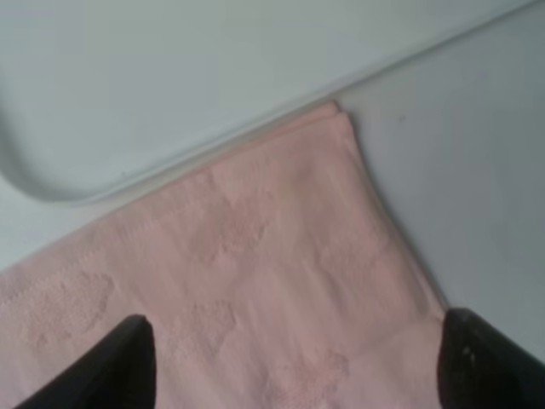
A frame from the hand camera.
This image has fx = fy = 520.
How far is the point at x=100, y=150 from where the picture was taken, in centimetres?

25.2

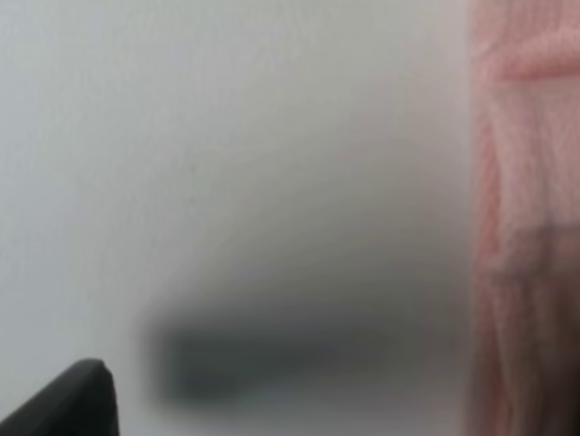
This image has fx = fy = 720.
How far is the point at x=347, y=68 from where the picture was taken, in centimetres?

10.1

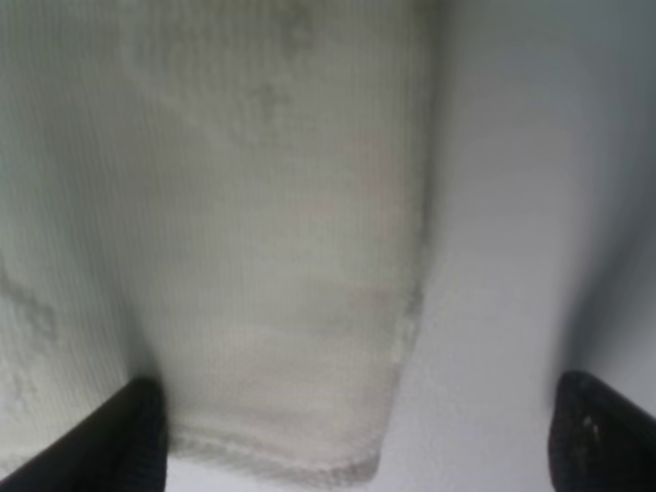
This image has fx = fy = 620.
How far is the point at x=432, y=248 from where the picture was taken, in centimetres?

10.7

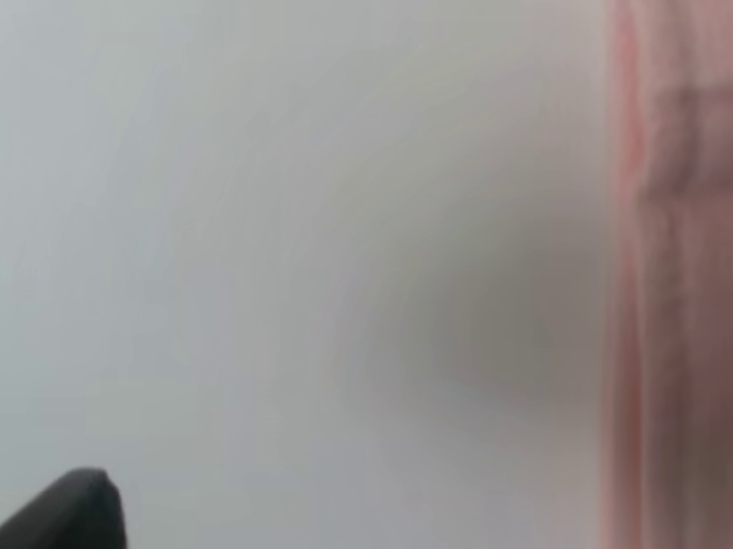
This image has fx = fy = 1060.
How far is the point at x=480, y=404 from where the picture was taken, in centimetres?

16.3

